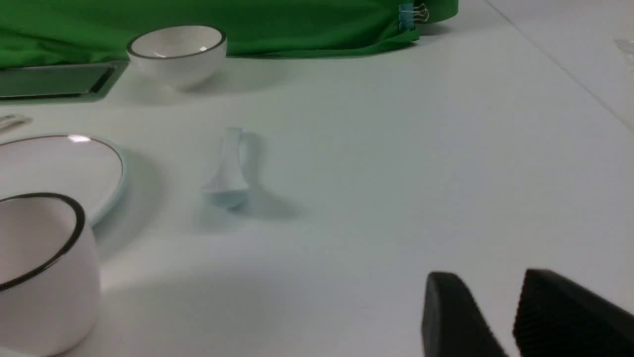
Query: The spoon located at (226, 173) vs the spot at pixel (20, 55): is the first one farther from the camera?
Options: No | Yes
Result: No
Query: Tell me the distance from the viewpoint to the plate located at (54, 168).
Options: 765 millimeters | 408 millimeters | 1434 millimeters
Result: 408 millimeters
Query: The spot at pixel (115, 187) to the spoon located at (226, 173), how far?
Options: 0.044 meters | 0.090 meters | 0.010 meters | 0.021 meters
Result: 0.090 meters
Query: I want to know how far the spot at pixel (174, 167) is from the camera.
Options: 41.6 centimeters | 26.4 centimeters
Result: 41.6 centimeters
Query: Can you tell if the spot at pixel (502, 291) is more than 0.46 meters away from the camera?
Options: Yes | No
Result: No
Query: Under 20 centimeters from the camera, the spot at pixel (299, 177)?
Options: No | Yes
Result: No
